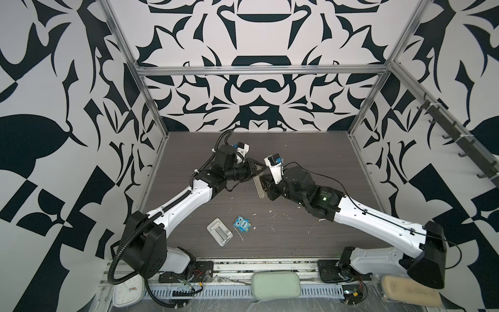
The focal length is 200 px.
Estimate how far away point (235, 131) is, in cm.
127.3
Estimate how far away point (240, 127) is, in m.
1.25
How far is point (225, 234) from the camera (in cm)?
82.6
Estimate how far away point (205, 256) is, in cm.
79.5
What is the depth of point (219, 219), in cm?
87.5
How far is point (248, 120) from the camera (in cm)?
120.9
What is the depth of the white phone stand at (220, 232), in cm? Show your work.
True span ≈ 11.5 cm
Opposite edges: (210, 223), (229, 242)
Apparent span = √((229 - 210)² + (242 - 223)²) = 27 px
Distance = focal length × true span / apparent span = 200 × 11.5 / 27 = 85.2 cm
